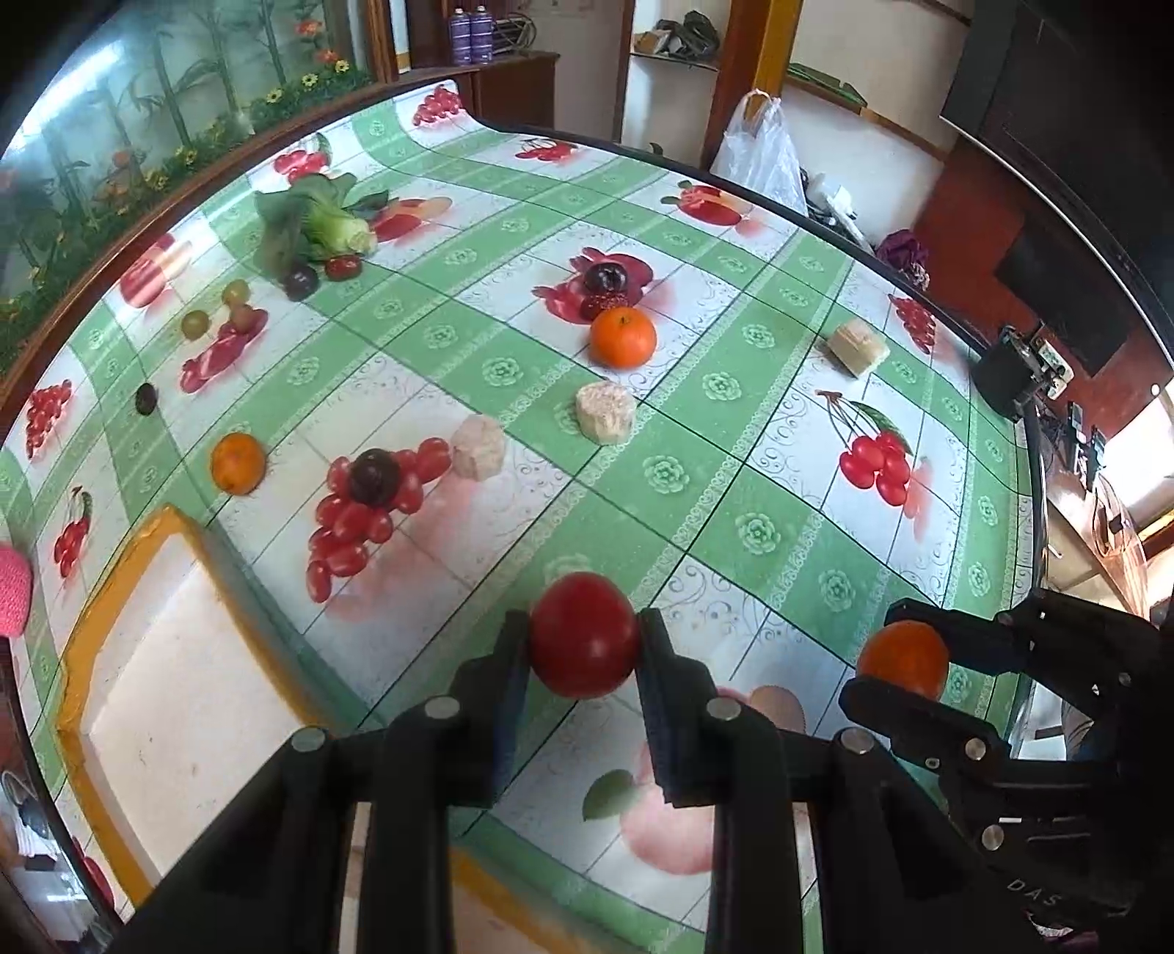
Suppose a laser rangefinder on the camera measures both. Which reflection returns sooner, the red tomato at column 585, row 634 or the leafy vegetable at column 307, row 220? the red tomato
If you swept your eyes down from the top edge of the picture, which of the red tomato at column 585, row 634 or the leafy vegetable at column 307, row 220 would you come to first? the leafy vegetable
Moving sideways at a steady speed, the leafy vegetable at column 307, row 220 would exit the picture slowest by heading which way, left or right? right
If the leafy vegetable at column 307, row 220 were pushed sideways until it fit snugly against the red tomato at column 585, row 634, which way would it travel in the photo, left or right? right
